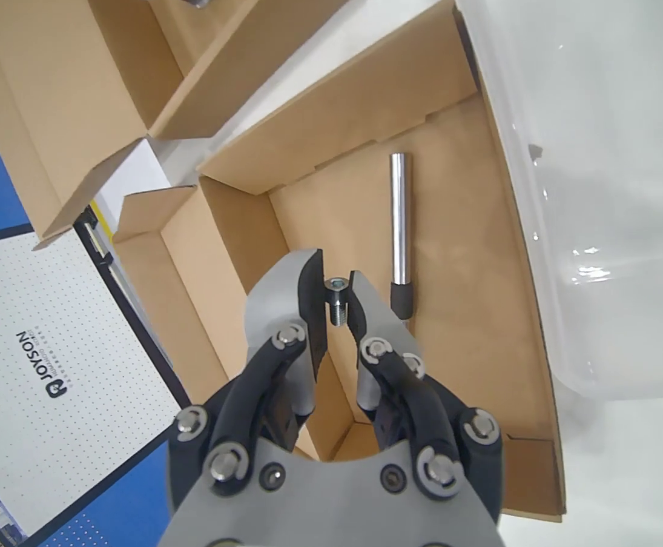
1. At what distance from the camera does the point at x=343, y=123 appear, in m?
0.196 meters
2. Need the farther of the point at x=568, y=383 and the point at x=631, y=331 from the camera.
the point at x=568, y=383
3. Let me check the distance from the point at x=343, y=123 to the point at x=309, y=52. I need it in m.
0.083 meters
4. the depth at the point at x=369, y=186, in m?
0.241 meters
